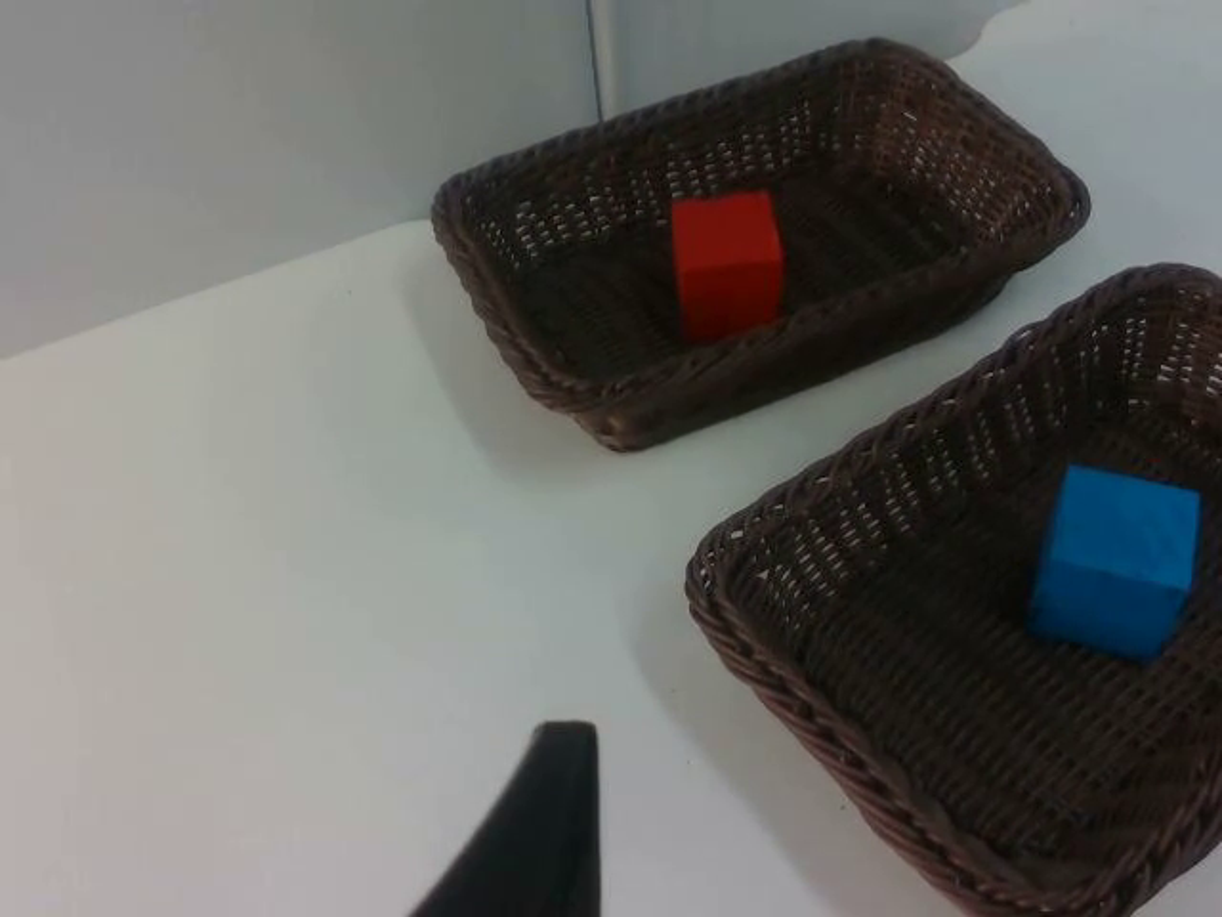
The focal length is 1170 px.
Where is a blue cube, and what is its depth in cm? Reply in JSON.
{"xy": [1117, 558], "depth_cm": 44.0}
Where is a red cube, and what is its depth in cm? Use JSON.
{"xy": [726, 260], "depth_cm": 55.8}
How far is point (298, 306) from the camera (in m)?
0.666
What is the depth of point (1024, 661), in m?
0.473
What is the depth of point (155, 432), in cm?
61.1
